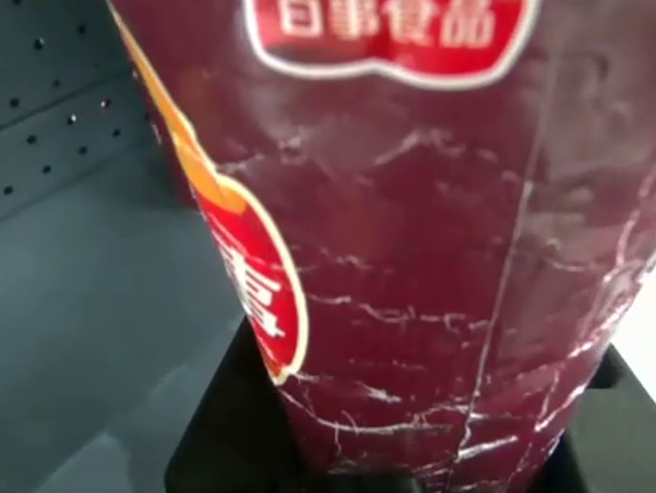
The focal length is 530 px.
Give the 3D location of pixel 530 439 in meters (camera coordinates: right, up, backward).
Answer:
(0.025, -0.024, -0.065)

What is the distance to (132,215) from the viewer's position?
1.141ft

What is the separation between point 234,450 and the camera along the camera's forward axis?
7.2 cm

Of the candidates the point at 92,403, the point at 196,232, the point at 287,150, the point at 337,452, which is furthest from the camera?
the point at 196,232

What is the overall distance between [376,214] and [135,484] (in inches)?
9.94

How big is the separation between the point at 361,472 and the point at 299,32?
56mm

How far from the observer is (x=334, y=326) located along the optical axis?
51mm

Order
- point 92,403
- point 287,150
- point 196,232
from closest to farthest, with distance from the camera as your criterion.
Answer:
point 287,150
point 92,403
point 196,232

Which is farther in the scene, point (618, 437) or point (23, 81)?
point (23, 81)

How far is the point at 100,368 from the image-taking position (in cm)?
28.2

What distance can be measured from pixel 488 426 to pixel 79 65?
1.090 feet

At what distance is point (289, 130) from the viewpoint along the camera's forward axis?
3.7 centimetres

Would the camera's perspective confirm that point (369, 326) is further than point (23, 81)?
No

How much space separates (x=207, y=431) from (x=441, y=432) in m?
0.03

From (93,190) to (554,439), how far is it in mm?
350

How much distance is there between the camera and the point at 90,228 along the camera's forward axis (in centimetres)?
33.9

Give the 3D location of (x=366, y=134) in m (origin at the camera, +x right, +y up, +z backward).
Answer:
(0.003, 0.008, -0.036)

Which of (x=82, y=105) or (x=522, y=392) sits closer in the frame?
(x=522, y=392)

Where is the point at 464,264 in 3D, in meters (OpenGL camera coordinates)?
(0.011, -0.001, -0.043)

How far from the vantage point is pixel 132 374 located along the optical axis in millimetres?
281

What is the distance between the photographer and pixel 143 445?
0.849ft

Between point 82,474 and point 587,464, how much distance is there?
0.808 ft

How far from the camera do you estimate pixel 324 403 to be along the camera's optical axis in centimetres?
6.1
